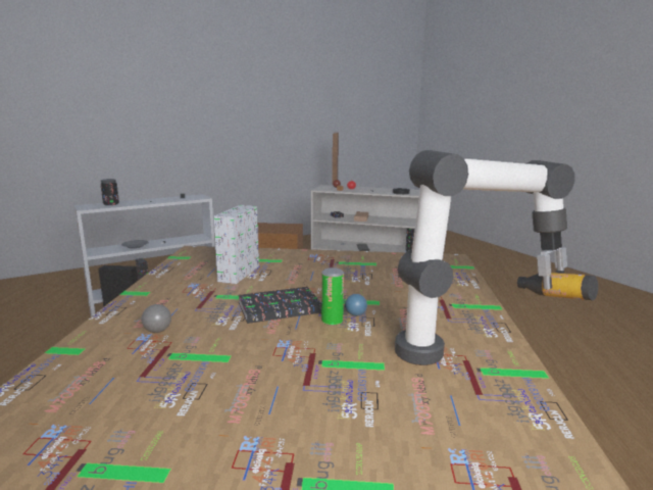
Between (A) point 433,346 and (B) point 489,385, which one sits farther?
(A) point 433,346

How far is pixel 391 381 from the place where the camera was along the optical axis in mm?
908

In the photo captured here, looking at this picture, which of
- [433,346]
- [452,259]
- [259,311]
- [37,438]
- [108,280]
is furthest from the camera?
[108,280]

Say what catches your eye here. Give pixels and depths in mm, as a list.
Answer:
- box (236,243): 1372 mm
- ball (156,319): 1058 mm
- can (332,296): 1109 mm

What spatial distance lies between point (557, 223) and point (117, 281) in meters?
2.190

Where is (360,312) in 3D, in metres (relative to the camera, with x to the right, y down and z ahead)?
(0.086, 0.170, 1.166)

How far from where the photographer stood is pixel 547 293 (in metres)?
1.097

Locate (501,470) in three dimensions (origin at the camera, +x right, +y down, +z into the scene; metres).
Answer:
(0.259, 0.333, 0.688)

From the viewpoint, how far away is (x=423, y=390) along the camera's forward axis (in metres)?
0.880

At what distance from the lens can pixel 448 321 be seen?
1.166m

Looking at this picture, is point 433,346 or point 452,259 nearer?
point 433,346

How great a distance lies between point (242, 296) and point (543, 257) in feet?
2.464

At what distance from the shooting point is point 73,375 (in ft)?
3.016

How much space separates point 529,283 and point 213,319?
78.1 centimetres

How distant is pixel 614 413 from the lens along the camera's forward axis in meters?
2.135

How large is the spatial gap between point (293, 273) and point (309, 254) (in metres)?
0.199

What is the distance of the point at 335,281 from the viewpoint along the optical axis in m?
1.098

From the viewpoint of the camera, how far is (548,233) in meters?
1.071
